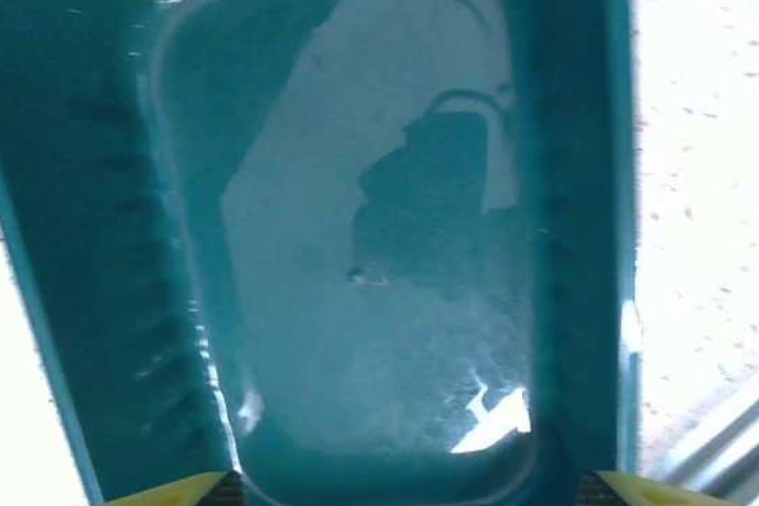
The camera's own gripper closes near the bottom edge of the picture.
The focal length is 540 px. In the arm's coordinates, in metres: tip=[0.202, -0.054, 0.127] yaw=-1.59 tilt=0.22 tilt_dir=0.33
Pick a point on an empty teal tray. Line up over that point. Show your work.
Empty teal tray: pixel (373, 309)
Spot straight below the gripper: (432, 311)
Gap right in the picture ≈ -0.023 m
Gap up in the picture ≈ 0.002 m
Picture right, in the arm's axes = (cos(yaw), sin(yaw)) = (cos(-1.59), sin(-1.59)) = (-0.019, -1.000)
Picture up, in the arm's axes = (-sin(yaw), cos(yaw)) = (1.000, -0.019)
Move = gap right × picture right + gap up × picture up = -0.023 × (-0.019, -1.000) + 0.002 × (1.000, -0.019) = (0.002, 0.023) m
Target = tip + move = (0.202, -0.054) + (0.002, 0.023) = (0.204, -0.031) m
Distance to move = √(0.002² + 0.023²) = 0.023 m
Already lined up (within 0.02 m)? 0.023 ≥ 0.02, so no
